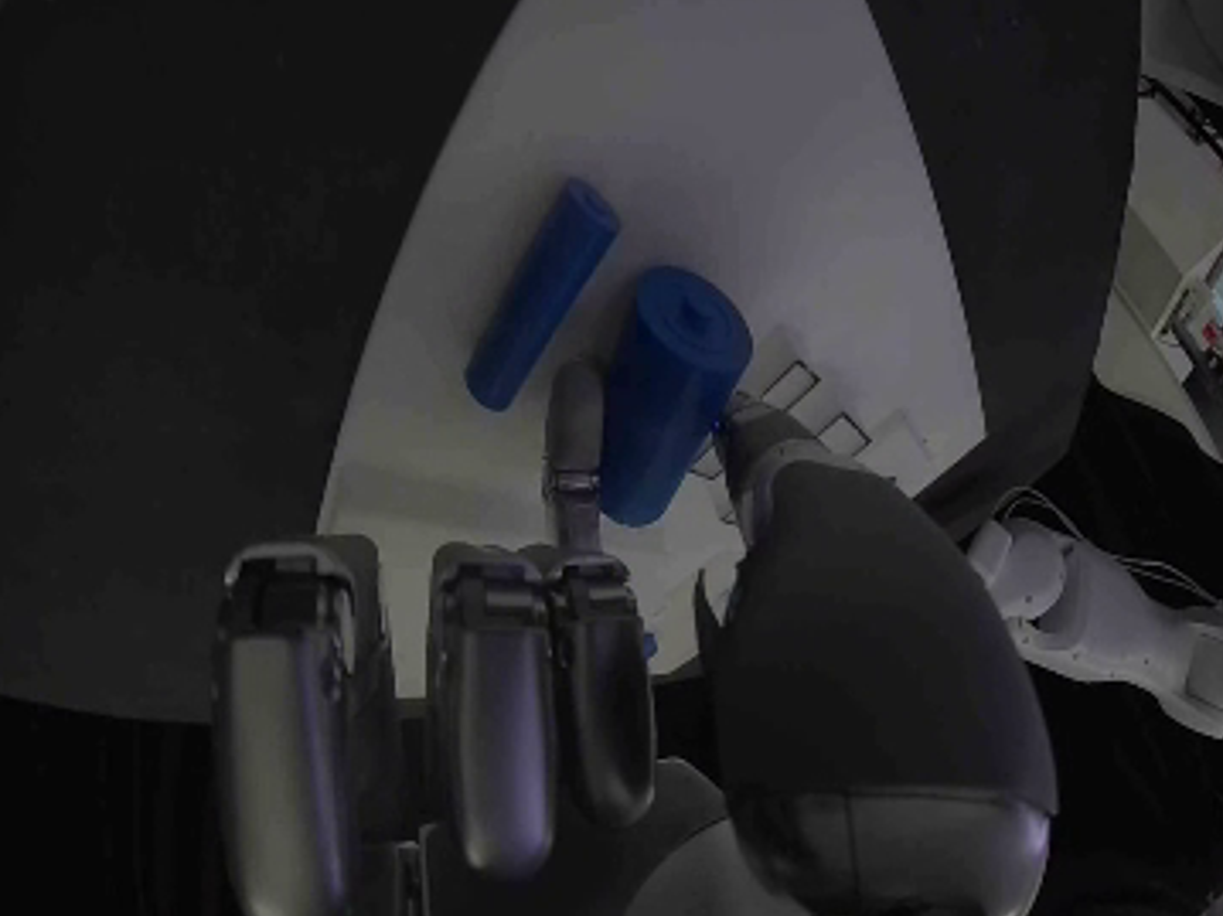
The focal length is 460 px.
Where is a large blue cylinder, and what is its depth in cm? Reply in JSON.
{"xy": [683, 349], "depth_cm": 10.7}
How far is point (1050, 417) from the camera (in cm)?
36.3
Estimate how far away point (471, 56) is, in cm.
6.8
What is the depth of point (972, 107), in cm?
10.5
